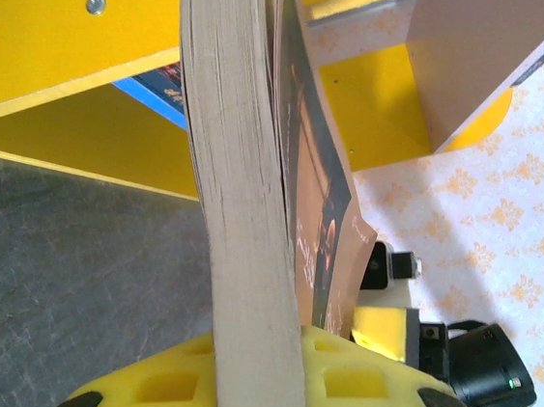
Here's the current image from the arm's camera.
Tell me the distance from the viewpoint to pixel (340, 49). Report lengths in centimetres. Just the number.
78.6
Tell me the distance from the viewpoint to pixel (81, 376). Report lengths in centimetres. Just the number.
31.3
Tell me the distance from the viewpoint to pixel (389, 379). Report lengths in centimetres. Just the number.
6.7
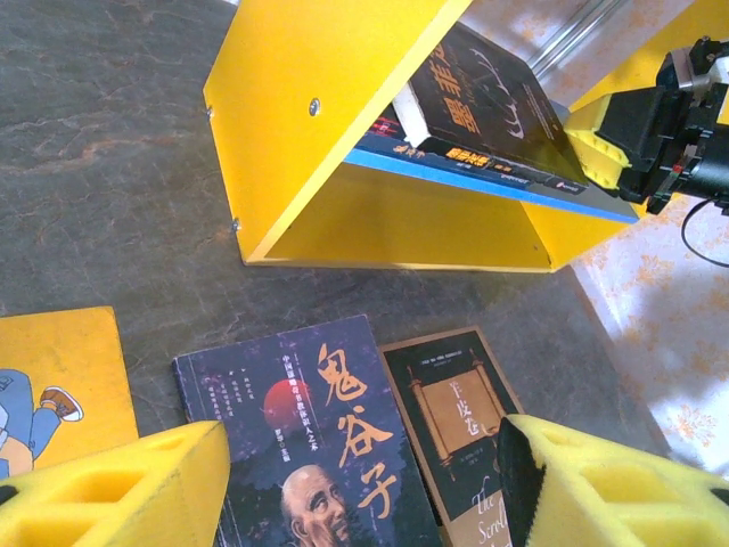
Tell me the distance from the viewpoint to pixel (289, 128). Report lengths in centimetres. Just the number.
30.9
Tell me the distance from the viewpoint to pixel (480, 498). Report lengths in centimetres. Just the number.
36.6
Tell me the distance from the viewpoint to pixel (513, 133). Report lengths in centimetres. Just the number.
34.6
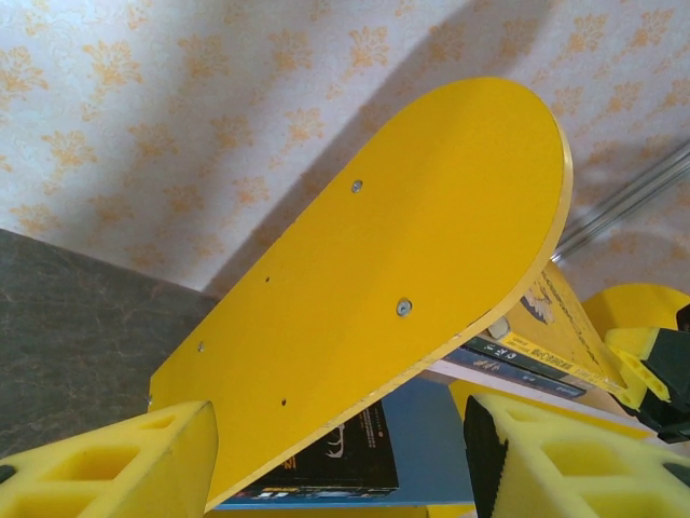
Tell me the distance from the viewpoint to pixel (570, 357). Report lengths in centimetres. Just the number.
31.1
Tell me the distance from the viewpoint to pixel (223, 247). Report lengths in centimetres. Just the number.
66.7
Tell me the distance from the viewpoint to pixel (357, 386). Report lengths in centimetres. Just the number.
28.0
